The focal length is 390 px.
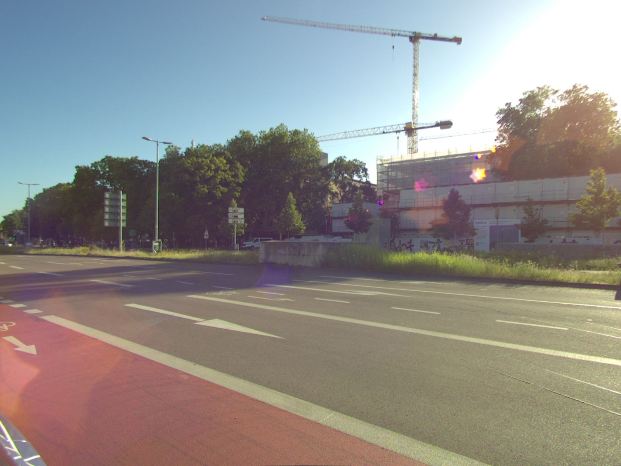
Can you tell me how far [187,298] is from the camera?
9614mm

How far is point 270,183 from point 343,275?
60.7 metres

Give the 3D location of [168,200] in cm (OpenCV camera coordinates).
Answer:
(-2220, -496, 6043)

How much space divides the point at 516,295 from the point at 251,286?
717cm

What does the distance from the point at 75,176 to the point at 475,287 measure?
284 feet

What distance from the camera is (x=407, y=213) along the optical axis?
176 feet

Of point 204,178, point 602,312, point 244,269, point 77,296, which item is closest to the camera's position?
point 602,312

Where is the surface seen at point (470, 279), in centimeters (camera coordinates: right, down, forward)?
(504, 141, 1222)

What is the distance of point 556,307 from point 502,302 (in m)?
0.96

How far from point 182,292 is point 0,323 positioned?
13.8 ft

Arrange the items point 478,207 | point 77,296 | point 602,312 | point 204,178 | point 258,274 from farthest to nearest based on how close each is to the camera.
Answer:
1. point 204,178
2. point 478,207
3. point 258,274
4. point 77,296
5. point 602,312

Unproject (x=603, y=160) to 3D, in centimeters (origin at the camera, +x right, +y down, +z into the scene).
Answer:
(3865, -931, 5144)

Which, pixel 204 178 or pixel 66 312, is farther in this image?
pixel 204 178

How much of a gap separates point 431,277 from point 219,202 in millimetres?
58899

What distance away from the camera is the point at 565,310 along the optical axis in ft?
23.8

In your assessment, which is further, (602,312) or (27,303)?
(27,303)

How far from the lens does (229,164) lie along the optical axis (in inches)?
2825

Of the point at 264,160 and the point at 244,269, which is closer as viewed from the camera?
the point at 244,269

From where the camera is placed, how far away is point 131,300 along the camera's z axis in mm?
9388

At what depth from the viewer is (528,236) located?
41821 mm

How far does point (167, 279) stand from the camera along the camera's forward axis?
14.1 meters

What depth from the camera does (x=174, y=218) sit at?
2695 inches

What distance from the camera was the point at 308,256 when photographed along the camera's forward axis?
16.9m
